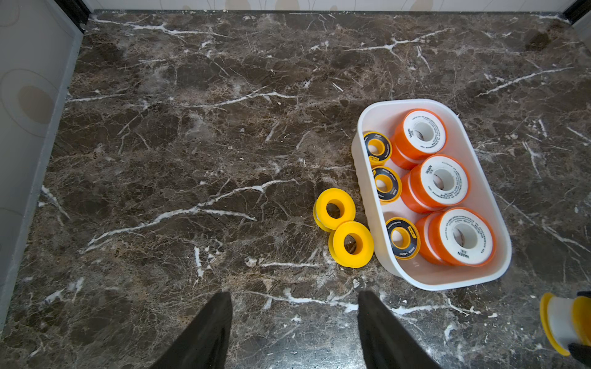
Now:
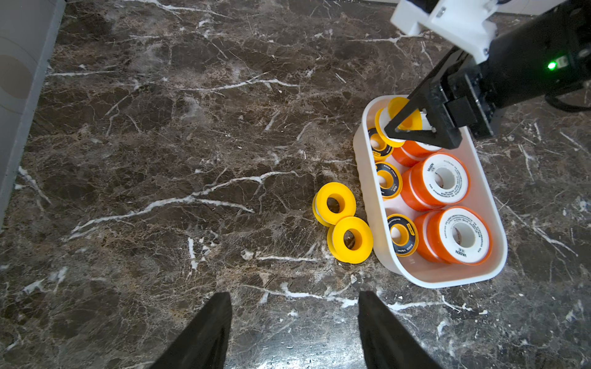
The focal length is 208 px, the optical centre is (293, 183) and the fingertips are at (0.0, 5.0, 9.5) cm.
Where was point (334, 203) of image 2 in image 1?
[334, 208]
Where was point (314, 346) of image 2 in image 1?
[318, 351]
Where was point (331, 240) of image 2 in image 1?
[332, 245]
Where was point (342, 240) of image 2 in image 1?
[342, 245]
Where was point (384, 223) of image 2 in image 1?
[382, 226]
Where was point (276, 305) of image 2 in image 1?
[280, 310]
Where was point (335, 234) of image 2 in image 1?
[336, 239]
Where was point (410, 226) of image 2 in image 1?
[411, 228]
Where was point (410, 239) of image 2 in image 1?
[411, 242]
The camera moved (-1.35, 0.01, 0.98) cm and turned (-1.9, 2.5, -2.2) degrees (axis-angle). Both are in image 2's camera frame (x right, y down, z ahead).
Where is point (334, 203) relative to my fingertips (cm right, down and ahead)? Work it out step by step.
Match in image 1: (334, 208)
Lens distortion: small
Without the rotation = (334, 208) rotated by (1.9, -2.5, 2.2) degrees = (324, 202)
Disparity in x = 324 - 334 = -10 px
Pixels from centre = 324 - 293 = 31 px
Depth = (focal length * move right - pixels from centre * move ahead) / disparity = (208 * (-1.35) - 31 * 0.98) / (-10) = (-280.8 - 30.38) / (-10) = -311.18 / (-10) = 31.1 cm
Right of the camera ≈ 6.2 cm
Down from the camera ≈ 2.7 cm
From the fingertips = (right, down, depth) - fingertips = (6.2, 2.7, 31.1) - (0.0, 5.0, 9.5) = (6.2, -2.3, 21.6) cm
Between the fingers? no
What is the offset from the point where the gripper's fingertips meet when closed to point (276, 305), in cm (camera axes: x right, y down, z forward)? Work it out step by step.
Match in image 1: (280, 310)
Lens distortion: small
Without the rotation = (280, 310) rotated by (1.9, -2.5, 2.2) degrees = (267, 300)
Disparity in x = 267 - 276 = -9 px, too small to triangulate
Depth by eye ≈ 27.0 cm
Right of the camera ≈ -2.2 cm
Down from the camera ≈ 14.8 cm
From the fingertips = (right, down, depth) - fingertips = (-2.2, 14.8, 27.0) - (0.0, 5.0, 9.5) = (-2.2, 9.8, 17.5) cm
Between the fingers? no
